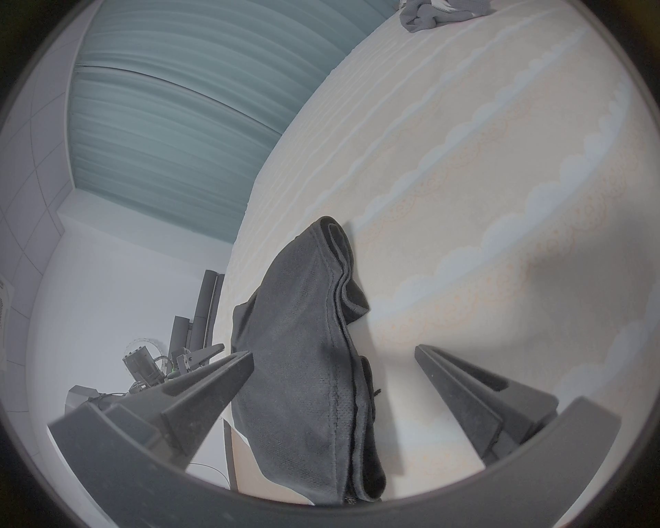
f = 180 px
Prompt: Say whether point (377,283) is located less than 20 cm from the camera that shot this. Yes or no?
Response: Yes.

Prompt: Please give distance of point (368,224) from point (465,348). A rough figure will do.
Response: About 11 cm.

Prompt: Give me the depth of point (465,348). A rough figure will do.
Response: About 6 cm.

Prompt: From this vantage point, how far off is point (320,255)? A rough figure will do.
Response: About 15 cm.

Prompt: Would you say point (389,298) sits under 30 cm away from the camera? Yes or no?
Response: Yes.

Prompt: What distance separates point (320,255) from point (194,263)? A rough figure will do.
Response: About 232 cm.

